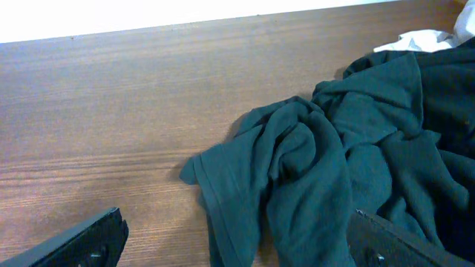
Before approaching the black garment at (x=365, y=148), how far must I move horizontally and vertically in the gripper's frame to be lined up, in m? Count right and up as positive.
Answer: +0.107, -0.023
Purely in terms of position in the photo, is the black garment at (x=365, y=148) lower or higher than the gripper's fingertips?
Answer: higher
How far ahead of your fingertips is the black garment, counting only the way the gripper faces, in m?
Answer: 0.104
